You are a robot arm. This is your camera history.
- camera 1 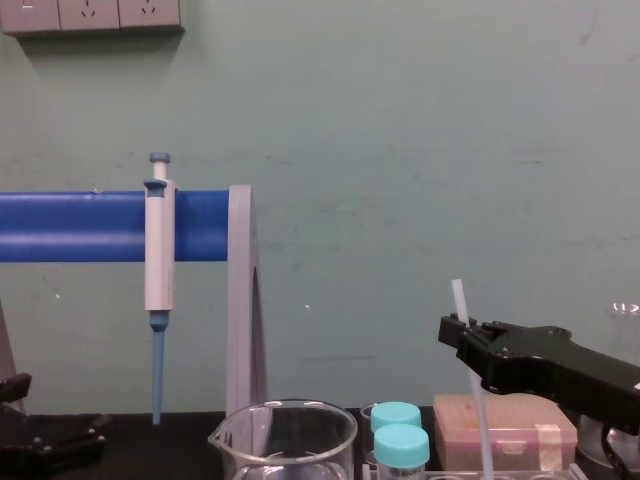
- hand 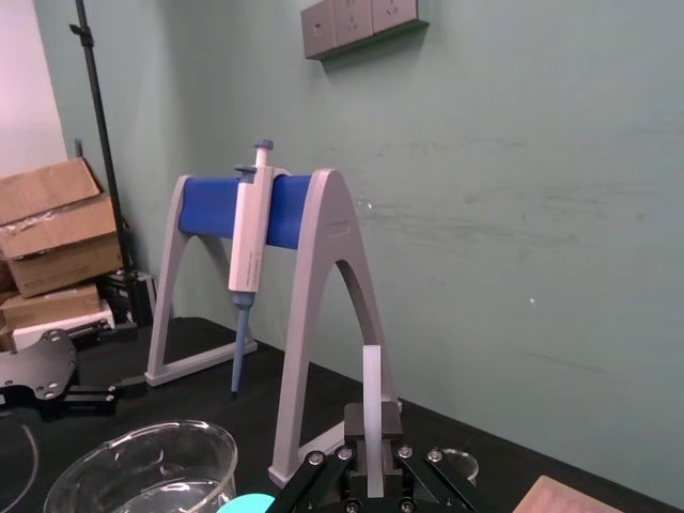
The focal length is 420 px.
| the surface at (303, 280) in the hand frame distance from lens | 0.361 metres |
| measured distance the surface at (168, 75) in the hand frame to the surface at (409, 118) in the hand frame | 0.897 metres |
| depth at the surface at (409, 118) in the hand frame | 0.716 metres |
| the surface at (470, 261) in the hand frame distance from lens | 0.694 metres |
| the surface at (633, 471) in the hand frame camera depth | 0.589 metres |
